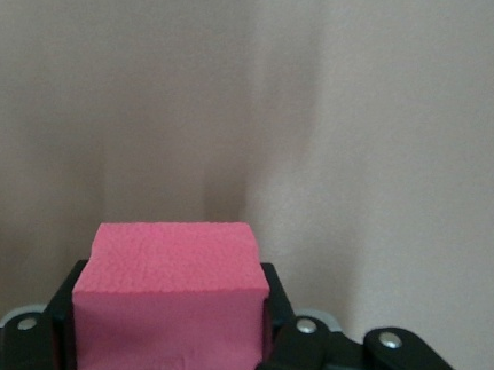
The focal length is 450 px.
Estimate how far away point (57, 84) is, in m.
0.202
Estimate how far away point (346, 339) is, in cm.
11.7
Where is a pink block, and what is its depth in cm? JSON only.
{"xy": [170, 296], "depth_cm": 12.6}
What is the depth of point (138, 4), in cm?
19.5
